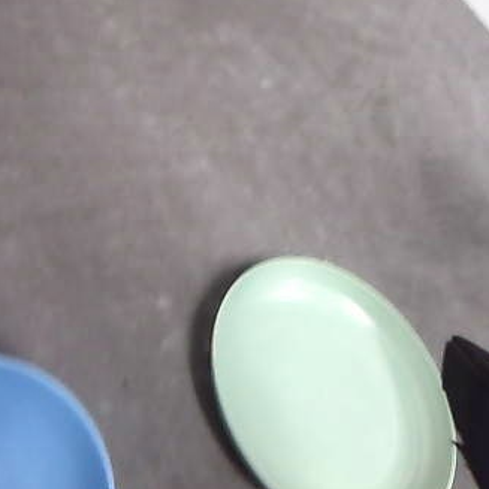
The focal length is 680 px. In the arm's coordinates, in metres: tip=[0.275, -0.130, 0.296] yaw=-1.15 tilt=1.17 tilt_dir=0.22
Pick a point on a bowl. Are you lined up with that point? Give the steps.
Bowl: at (6, 473)
Where the gripper would land, going straight down: below the picture
Offset right in the picture ≈ 0.013 m
Offset up in the picture ≈ 0.080 m
Picture right, in the arm's axes = (cos(yaw), sin(yaw)) = (cos(-1.15), sin(-1.15)) = (0.408, -0.913)
Picture up, in the arm's axes = (-sin(yaw), cos(yaw)) = (0.913, 0.408)
Move = offset right * picture right + offset up * picture up = 0.013 * (0.408, -0.913) + 0.080 * (0.913, 0.408) = (0.078, 0.021) m
Target = tip + move = (0.275, -0.130) + (0.078, 0.021) = (0.353, -0.109) m
Length of the move = sqrt(0.078^2 + 0.021^2) = 0.081 m
Lined up (within 0.02 m)? 0.081 >= 0.02, so no
